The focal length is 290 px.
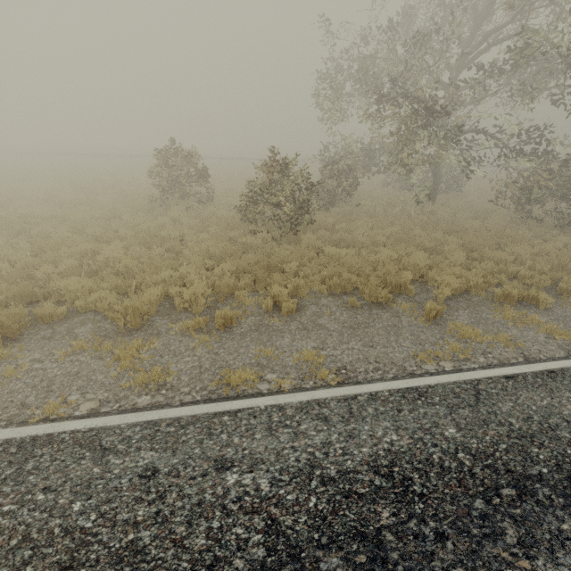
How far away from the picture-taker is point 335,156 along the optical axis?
16.8 m

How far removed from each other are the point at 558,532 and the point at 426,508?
4.04ft

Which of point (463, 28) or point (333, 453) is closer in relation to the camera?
point (333, 453)

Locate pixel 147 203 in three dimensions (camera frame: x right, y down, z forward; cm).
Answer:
(-688, -407, 1425)

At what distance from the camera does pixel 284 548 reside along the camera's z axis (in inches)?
104

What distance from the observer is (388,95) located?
452 inches

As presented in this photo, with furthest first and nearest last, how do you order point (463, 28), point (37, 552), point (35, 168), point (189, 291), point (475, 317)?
point (35, 168), point (463, 28), point (475, 317), point (189, 291), point (37, 552)

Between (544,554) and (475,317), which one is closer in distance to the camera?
(544,554)

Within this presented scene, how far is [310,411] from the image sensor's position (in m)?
4.03

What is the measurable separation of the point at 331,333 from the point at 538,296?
540 cm

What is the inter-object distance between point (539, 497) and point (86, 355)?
6719 millimetres

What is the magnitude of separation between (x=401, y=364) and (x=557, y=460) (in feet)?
7.22

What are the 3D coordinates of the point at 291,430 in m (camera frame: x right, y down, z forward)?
(0.08, 1.90, 3.75)

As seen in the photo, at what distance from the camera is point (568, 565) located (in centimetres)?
258

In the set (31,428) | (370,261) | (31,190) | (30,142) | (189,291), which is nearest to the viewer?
(31,428)

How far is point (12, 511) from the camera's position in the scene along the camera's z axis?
2846 millimetres

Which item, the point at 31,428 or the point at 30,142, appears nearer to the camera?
the point at 31,428

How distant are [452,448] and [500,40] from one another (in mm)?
16342

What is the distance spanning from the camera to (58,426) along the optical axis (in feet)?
12.3

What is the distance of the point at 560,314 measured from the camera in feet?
22.6

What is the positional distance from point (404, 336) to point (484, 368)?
1.42 m

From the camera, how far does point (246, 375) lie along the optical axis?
472 centimetres

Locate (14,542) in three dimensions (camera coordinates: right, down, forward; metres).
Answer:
(-2.49, 2.36, 2.62)
